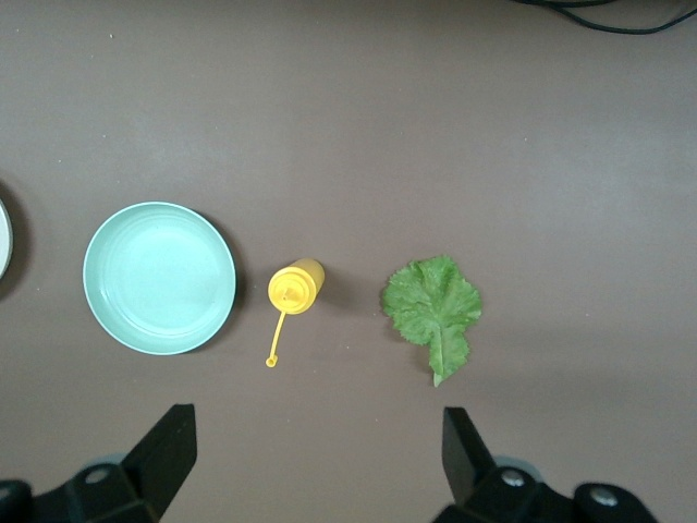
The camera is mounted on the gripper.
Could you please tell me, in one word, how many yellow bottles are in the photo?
One
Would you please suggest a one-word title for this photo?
Tabletop
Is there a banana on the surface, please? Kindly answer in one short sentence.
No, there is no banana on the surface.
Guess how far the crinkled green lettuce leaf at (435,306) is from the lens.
~21.7 inches.
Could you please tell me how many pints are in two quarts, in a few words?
Four pints
